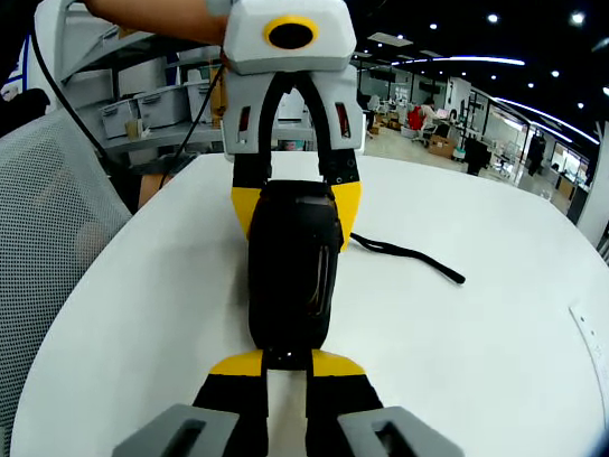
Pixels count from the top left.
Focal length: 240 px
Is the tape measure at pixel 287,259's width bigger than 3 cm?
Yes.
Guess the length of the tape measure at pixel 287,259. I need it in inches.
4 in.
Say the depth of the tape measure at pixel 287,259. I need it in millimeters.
106 mm.
